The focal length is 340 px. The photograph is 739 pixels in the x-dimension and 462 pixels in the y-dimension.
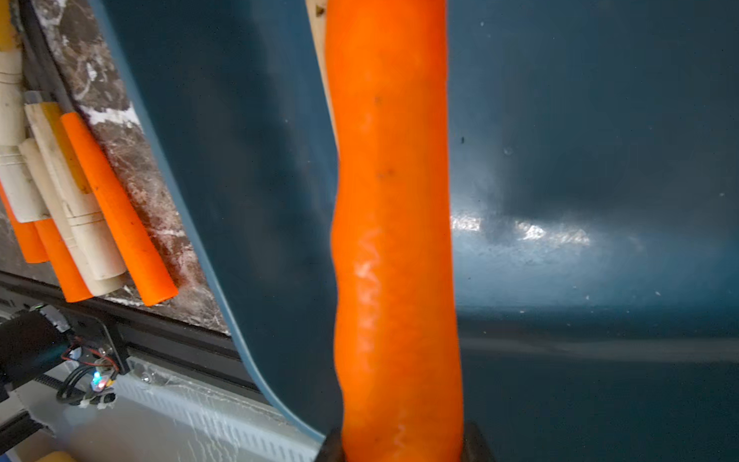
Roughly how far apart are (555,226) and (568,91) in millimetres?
51

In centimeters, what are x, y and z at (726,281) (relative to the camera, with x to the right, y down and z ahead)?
(14.3, 1.9, 11.8)

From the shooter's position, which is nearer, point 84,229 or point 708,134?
point 708,134

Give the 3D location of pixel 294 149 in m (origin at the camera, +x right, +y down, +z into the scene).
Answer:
(-0.038, -0.039, 0.184)

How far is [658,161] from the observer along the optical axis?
118 mm

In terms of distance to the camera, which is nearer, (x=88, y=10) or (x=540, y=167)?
(x=540, y=167)

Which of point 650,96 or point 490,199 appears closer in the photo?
point 650,96

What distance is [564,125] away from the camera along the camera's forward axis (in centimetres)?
12.9

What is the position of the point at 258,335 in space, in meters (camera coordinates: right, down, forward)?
(-0.052, 0.047, 0.163)

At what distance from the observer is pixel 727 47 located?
0.334ft

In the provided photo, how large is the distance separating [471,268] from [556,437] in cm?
7.7

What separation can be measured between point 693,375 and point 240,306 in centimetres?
19.4

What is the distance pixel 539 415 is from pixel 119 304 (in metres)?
0.40

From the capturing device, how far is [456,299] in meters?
0.18

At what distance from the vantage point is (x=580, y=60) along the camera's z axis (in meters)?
0.12

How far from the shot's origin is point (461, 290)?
0.572ft

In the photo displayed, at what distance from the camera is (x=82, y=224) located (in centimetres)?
29.3

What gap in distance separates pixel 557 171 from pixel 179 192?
155mm

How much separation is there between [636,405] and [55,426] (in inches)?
32.21

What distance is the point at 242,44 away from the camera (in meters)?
0.17

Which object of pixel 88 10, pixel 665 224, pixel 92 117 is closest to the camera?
pixel 665 224

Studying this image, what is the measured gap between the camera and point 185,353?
1.102 feet

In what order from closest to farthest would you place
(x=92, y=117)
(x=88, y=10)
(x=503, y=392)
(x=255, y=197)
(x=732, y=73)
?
(x=732, y=73), (x=503, y=392), (x=255, y=197), (x=88, y=10), (x=92, y=117)
